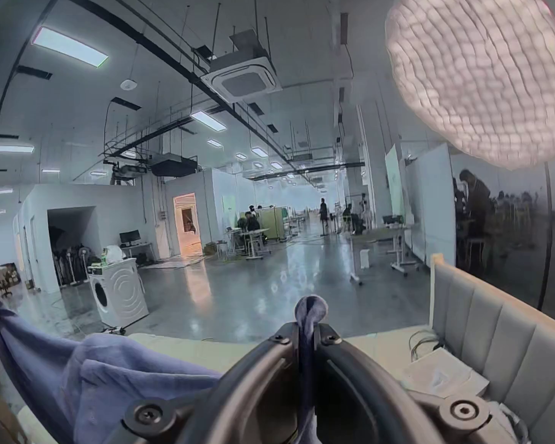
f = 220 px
In this picture, how far from the camera is the spot at pixel (323, 44)?
1: 13.3 ft
2: 6.4 ft
Answer: 1: 13.3 ft
How far back from the lens is the spot at pixel (394, 131)?
1: 17.3 ft
2: 27.0 ft
Answer: 1: 17.3 ft
What's the distance from my viewpoint to the spot at pixel (253, 152)?
1: 52.3 ft
2: 25.4 ft
Answer: 2: 25.4 ft
The spot at pixel (201, 89): more than 21 ft from the lens or not?
1: No
2: Yes
Answer: 1: No
Along the viewing direction, how far away is the spot at pixel (252, 234)?
1: 44.2 ft
2: 20.9 ft
Answer: 2: 20.9 ft
What's the depth of the spot at pixel (143, 328) in this frame?
1: 7.4 ft
2: 4.3 ft
Answer: 1: 7.4 ft
how far the spot at pixel (385, 296) from the spot at pixel (323, 44)
1: 10.5 ft
2: 18.1 ft
3: 31.0 ft
4: 6.1 ft
Answer: 2: 18.1 ft
How distant is the spot at pixel (394, 131) from the spot at pixel (253, 152)?
1: 28.2 ft
2: 15.9 ft
Answer: 2: 15.9 ft
